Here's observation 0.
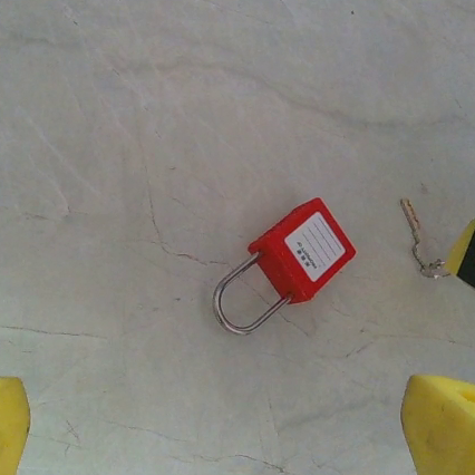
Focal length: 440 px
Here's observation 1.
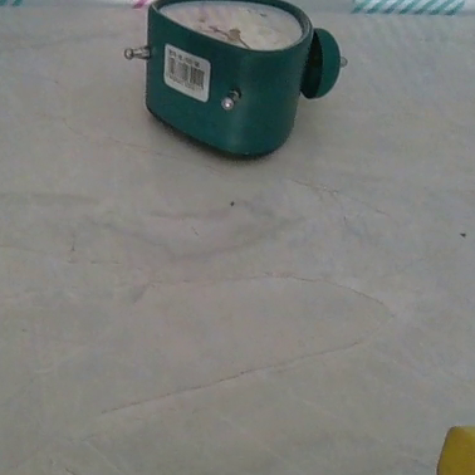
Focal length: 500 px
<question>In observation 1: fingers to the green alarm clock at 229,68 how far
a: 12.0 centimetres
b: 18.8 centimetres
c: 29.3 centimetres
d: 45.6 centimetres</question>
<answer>b</answer>
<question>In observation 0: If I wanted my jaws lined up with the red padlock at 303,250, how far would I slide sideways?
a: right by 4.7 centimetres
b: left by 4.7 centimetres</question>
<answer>a</answer>
